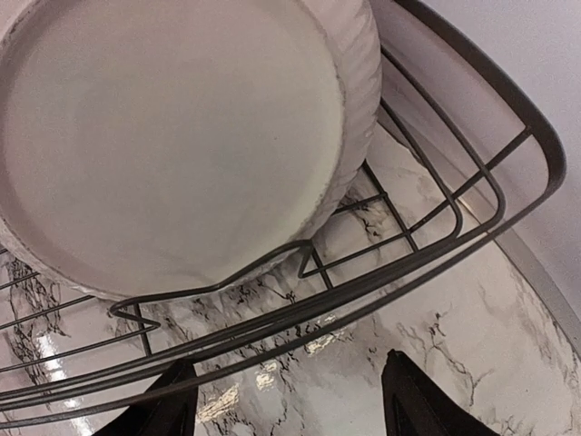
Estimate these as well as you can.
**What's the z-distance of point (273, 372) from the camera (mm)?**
160 millimetres

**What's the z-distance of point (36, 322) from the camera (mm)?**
169 millimetres

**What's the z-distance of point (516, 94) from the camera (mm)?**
146 millimetres

